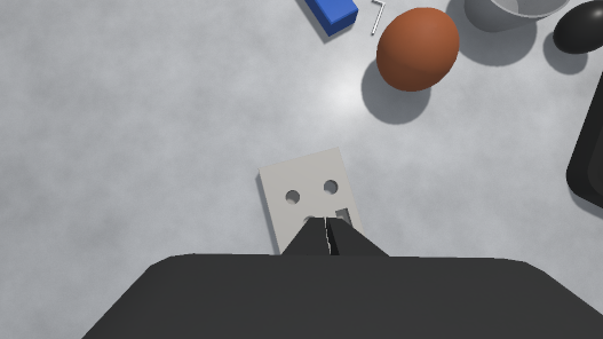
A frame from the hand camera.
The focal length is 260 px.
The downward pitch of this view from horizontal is 81°.
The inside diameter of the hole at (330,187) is 0.5 inches.
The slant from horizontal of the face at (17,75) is 0°.
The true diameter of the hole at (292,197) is 0.5 inches.
